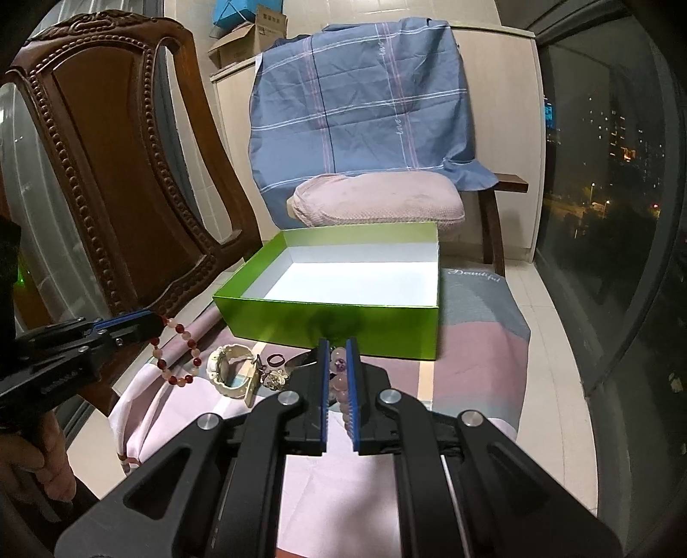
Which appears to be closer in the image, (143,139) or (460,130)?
(143,139)

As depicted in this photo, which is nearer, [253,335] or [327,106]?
[253,335]

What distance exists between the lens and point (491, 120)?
794 mm

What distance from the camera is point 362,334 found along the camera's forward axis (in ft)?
0.87

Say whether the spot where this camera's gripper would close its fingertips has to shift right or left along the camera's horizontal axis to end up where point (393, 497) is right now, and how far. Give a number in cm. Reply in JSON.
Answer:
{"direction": "right", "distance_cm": 4.0}

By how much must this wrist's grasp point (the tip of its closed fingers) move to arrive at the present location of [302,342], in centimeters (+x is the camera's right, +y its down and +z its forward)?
(-4.4, 3.8, 17.5)

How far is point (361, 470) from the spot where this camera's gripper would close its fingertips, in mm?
130

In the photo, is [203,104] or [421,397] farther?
[203,104]

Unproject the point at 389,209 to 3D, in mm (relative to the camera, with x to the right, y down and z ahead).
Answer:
(90, -125, 458)

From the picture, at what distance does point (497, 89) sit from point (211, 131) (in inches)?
41.22

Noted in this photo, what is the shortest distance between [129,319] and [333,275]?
0.33 meters

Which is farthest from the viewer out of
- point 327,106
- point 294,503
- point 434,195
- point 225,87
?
point 225,87

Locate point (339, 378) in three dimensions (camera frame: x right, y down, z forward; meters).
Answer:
(0.000, 0.048, 0.122)

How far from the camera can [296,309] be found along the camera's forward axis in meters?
0.27

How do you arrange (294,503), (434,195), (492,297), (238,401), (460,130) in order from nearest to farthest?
(294,503) → (238,401) → (492,297) → (434,195) → (460,130)

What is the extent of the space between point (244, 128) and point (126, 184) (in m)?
1.14

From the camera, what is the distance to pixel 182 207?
1.078ft

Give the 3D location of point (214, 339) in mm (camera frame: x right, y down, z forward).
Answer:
(-183, 88, 348)

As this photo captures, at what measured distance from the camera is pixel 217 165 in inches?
15.27

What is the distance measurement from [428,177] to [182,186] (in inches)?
46.07

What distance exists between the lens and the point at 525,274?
1.00 meters

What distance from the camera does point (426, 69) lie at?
0.74m

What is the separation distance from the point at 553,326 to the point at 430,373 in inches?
33.37

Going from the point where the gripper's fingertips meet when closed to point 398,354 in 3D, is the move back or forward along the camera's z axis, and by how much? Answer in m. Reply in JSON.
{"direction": "forward", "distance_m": 0.139}

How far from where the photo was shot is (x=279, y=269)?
46.4 centimetres

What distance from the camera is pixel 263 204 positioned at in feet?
4.55

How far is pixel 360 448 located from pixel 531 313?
41.01 inches
